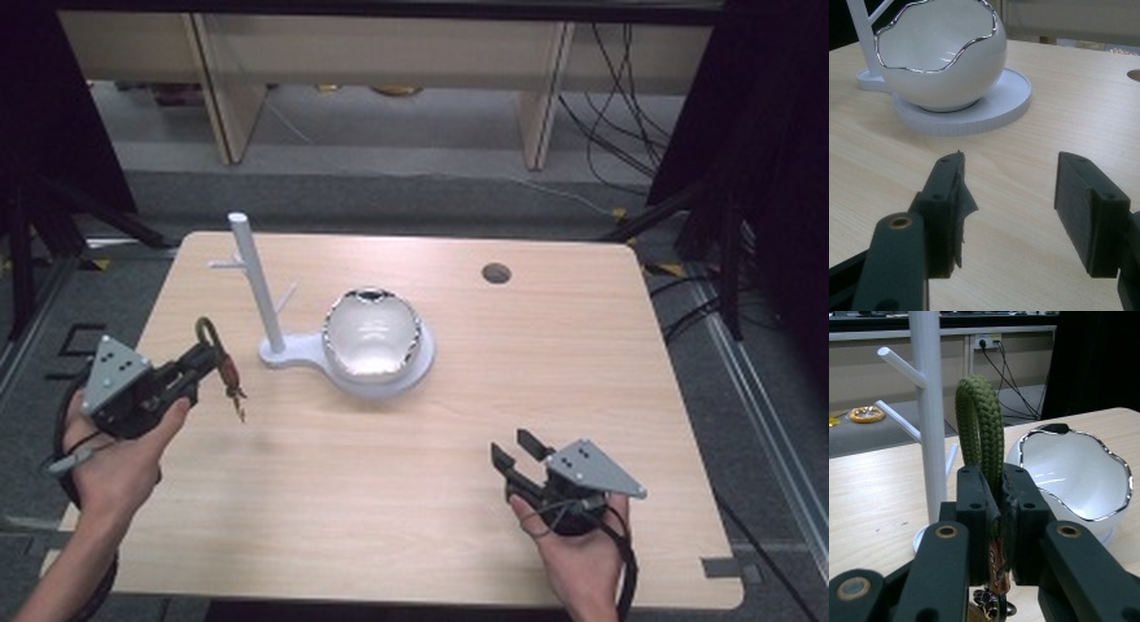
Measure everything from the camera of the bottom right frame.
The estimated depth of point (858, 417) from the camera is 207 cm.
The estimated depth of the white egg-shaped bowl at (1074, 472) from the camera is 36 cm.
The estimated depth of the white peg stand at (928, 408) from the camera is 21 cm.
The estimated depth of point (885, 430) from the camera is 198 cm.
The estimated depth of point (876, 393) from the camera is 152 cm.
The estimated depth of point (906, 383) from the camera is 158 cm.
